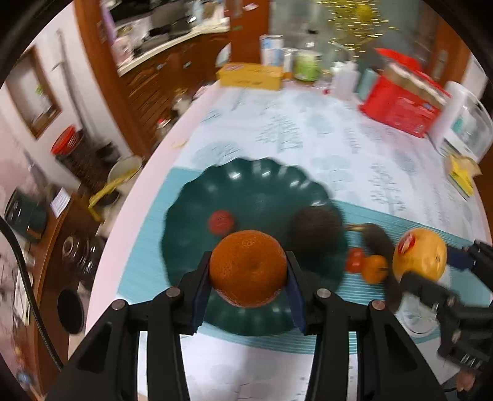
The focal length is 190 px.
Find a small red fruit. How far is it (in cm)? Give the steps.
Location: (220, 222)
Endpoints: (208, 220), (234, 226)
Size in the image = √((234 − 208)² + (226 − 220)²) = 27 px
True size ≈ 3.3 cm
Depth = focal length × true size ÷ size in the image = 190 × 3.3 ÷ 27 = 23.2 cm
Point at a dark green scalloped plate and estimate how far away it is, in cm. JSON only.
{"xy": [197, 197], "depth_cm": 25.8}
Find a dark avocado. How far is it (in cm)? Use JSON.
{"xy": [316, 229], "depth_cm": 19.2}
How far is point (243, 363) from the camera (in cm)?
16.9
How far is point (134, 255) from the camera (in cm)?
23.4
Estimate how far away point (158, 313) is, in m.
0.06
